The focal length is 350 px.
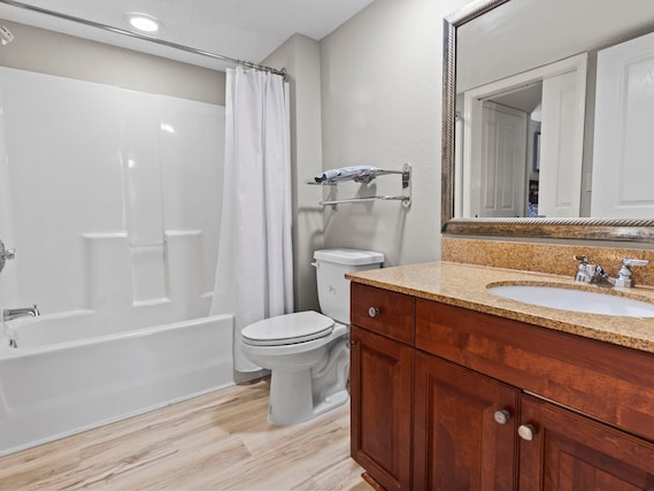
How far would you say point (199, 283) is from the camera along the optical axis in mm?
2718

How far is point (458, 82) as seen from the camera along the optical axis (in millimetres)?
1449

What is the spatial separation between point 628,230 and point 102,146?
2.81m

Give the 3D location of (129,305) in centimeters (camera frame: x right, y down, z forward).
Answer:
(-137, 42, 248)

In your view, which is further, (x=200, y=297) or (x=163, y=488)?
(x=200, y=297)

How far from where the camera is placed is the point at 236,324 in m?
2.14

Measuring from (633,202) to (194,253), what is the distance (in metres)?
2.57

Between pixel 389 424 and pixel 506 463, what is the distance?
0.43 m

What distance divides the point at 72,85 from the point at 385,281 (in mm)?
2378

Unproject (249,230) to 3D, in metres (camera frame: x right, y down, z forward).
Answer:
(-0.46, -0.09, 2.11)

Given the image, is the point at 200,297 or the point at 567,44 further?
the point at 200,297

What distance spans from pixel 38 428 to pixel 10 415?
0.13 metres

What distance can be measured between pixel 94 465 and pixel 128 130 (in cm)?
197

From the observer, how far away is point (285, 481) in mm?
1380

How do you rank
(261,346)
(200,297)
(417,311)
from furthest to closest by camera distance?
(200,297)
(261,346)
(417,311)

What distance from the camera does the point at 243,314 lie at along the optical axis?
6.94 feet

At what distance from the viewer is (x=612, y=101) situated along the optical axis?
1.03 m

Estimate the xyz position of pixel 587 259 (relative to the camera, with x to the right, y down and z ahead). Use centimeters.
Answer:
(85, 4, 109)

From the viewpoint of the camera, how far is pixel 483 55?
1.37 metres

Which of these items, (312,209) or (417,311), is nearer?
(417,311)

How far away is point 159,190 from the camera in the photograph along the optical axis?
255 centimetres

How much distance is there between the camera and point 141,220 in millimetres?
2500

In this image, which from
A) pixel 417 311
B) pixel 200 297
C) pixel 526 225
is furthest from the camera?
pixel 200 297
